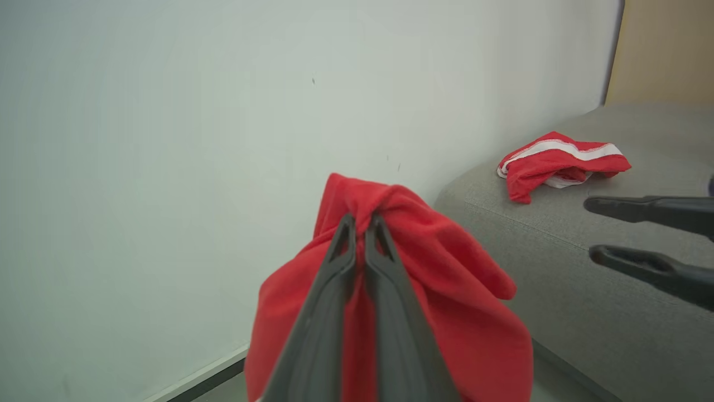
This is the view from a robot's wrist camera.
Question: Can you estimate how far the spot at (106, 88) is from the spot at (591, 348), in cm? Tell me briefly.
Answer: The spot at (106, 88) lies at a distance from the spot at (591, 348) of about 84.4cm.

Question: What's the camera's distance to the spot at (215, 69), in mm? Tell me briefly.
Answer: The spot at (215, 69) lies at roughly 426mm from the camera.

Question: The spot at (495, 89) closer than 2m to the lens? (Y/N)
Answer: Y.

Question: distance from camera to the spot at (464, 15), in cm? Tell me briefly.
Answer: The spot at (464, 15) lies at roughly 64.8cm from the camera.

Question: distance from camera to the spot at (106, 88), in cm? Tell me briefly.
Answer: From the viewpoint of this photo, the spot at (106, 88) is 36.2cm away.

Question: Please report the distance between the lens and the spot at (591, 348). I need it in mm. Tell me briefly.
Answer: Looking through the camera, the spot at (591, 348) is about 418mm away.

